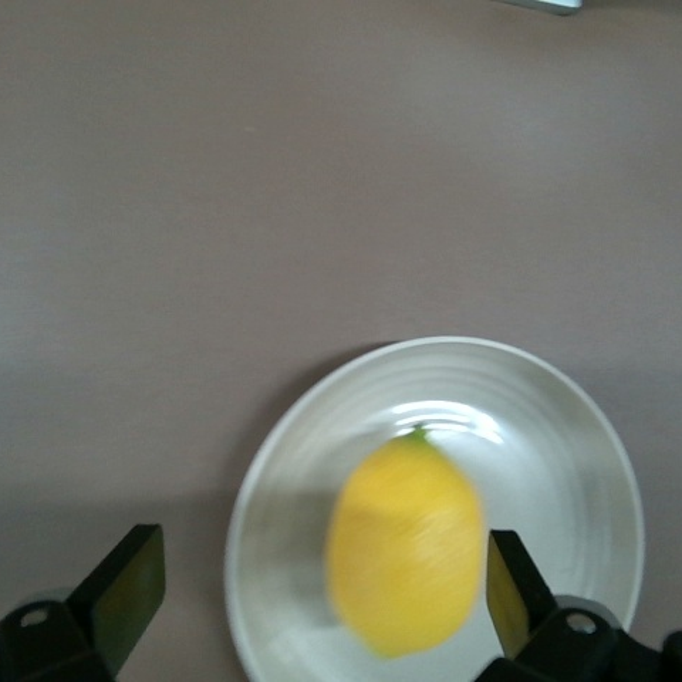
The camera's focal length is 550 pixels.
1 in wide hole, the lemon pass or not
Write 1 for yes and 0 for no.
0
